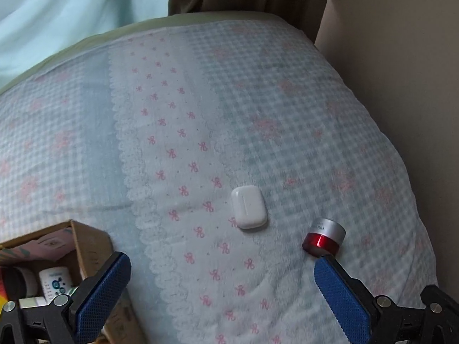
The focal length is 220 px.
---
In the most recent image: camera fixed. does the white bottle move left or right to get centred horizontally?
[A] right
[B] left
A
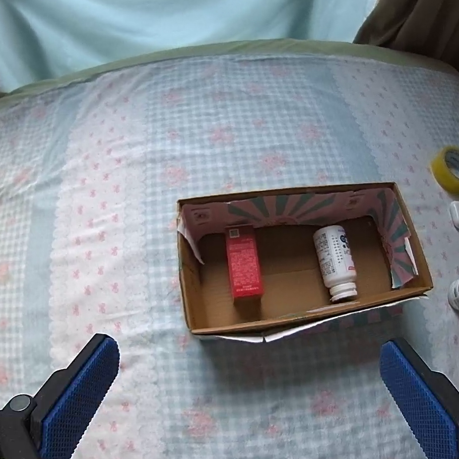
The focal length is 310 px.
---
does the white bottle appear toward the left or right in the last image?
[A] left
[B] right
B
